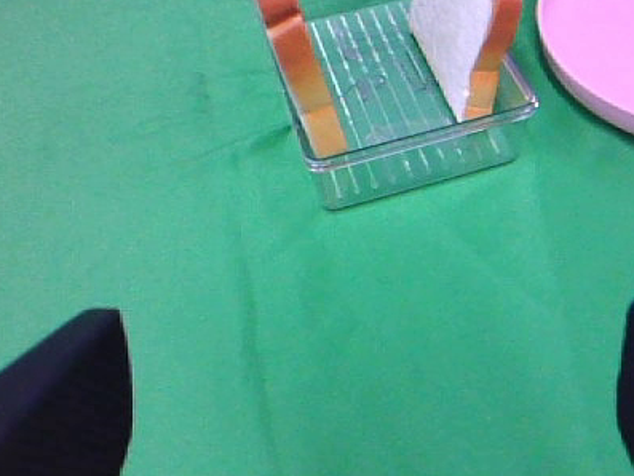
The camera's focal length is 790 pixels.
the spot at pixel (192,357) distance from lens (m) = 0.41
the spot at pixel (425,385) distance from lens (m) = 0.39
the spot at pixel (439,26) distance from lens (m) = 0.48
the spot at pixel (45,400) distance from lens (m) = 0.10
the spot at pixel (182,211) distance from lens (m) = 0.47
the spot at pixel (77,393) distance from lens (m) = 0.11
